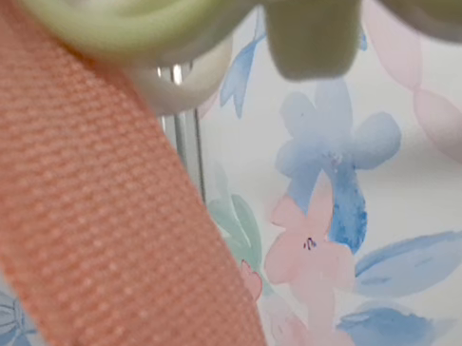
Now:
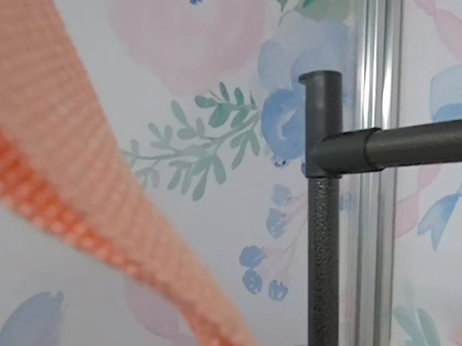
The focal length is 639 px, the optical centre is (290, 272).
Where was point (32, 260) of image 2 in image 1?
out of view
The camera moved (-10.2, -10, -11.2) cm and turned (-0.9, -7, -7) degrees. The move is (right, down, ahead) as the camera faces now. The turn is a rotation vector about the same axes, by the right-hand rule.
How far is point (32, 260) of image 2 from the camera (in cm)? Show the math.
Same point in image 1: out of view, so can't triangulate
Depth ≈ 48.5 cm
